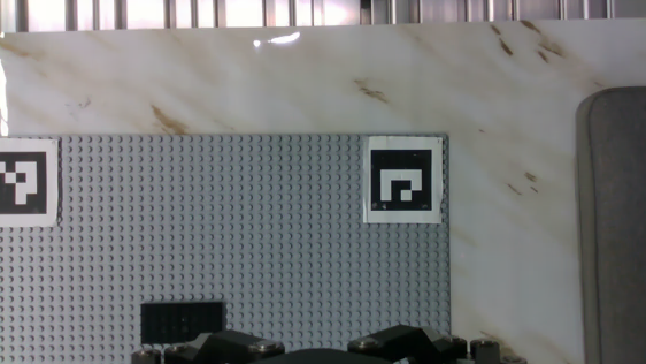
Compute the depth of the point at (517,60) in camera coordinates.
~0.427 metres
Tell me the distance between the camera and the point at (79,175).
~0.422 metres
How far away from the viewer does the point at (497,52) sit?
~0.427 metres
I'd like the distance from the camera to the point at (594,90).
~0.427 metres
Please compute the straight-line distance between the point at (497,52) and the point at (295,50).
~0.165 metres
